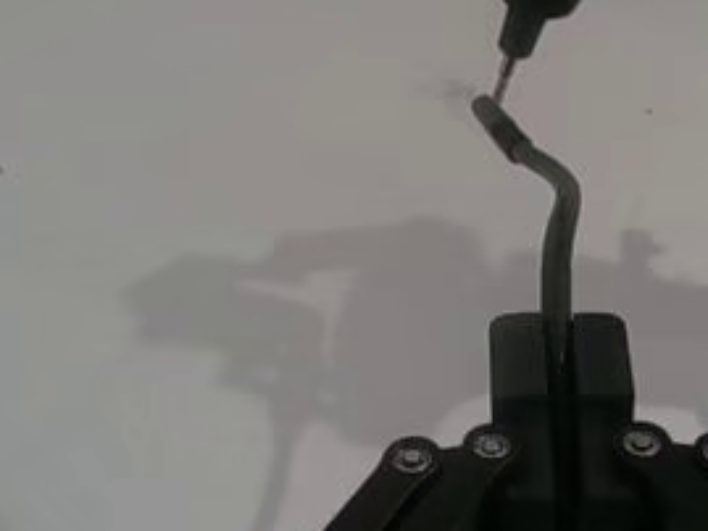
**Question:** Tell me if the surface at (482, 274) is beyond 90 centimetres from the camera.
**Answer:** no

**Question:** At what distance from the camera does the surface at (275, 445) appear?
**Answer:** Maybe 35.0 centimetres.

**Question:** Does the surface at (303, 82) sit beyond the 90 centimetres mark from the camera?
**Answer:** no

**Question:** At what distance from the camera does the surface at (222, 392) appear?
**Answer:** Estimated at 36.1 centimetres.

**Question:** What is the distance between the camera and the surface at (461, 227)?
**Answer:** It's about 41.2 centimetres away.

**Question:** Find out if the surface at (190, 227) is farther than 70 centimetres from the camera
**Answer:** no

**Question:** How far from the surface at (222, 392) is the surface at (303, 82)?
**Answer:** Straight line: 17.7 centimetres.

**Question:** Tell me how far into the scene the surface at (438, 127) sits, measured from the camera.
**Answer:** About 45.8 centimetres from the camera.

